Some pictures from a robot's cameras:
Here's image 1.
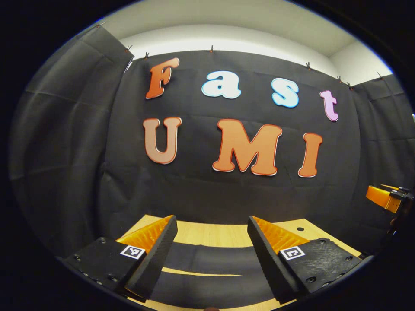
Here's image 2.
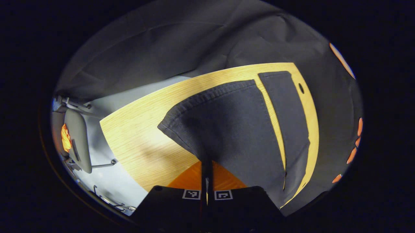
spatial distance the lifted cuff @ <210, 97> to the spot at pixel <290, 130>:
261 mm.
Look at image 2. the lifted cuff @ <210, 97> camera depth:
168 mm.
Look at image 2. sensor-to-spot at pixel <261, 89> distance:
210 mm.
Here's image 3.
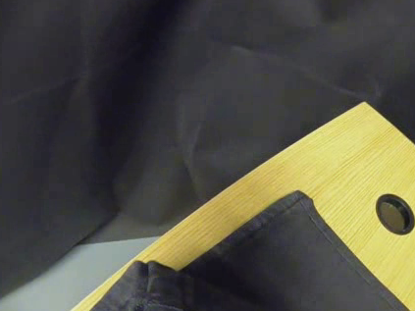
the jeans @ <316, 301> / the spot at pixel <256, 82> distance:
463 mm.
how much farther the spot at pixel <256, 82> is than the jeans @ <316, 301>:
345 mm.
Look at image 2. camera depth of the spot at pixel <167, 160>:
142 mm.
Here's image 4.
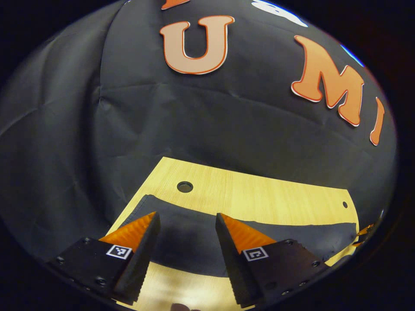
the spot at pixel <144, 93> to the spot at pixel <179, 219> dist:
514 mm.
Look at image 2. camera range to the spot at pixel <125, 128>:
129 mm.
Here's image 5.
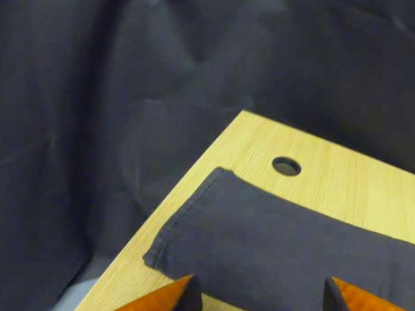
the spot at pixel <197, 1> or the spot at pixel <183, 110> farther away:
The spot at pixel <183, 110>.
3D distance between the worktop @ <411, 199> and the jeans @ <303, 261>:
338 mm.
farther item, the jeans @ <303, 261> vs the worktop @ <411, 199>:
The worktop.
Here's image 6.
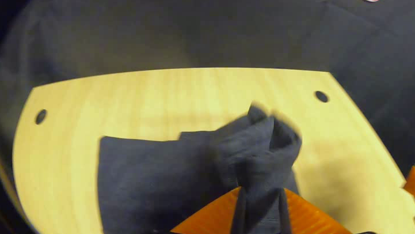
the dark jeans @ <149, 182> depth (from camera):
302 mm.
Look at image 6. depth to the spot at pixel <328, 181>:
285 mm.
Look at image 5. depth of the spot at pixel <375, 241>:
395 mm.
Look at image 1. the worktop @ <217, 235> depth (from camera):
656 mm.
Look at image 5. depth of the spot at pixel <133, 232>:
1066 mm.
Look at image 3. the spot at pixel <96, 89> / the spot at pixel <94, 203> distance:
424 mm.
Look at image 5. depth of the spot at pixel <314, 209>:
458 mm.
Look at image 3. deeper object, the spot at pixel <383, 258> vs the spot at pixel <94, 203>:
The spot at pixel <94, 203>.
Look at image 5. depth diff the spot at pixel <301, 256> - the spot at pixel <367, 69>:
-119 mm.
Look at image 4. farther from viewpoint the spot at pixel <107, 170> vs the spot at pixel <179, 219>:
The spot at pixel <107, 170>.
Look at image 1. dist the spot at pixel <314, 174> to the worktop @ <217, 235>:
767 mm.
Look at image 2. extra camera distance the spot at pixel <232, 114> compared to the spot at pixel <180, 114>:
28 mm.
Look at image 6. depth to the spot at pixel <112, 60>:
473 mm.
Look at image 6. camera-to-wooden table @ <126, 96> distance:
471 mm.
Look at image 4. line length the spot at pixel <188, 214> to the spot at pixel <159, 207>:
94 mm.
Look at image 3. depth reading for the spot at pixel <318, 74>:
491 mm.
